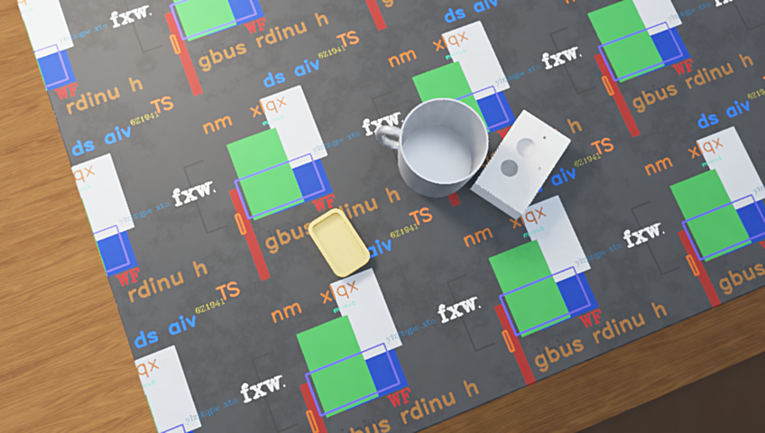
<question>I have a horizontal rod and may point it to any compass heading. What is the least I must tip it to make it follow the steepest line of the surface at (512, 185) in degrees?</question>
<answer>0</answer>
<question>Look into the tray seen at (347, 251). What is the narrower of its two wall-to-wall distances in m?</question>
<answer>0.036</answer>
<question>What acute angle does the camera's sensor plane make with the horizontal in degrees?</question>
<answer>10</answer>
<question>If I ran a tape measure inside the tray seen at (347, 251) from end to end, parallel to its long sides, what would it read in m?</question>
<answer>0.064</answer>
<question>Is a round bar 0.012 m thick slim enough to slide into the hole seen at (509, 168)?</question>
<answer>Yep.</answer>
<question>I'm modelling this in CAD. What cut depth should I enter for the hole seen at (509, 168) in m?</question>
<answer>0.020</answer>
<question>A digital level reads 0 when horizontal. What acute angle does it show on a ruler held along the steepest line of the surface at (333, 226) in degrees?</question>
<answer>0</answer>
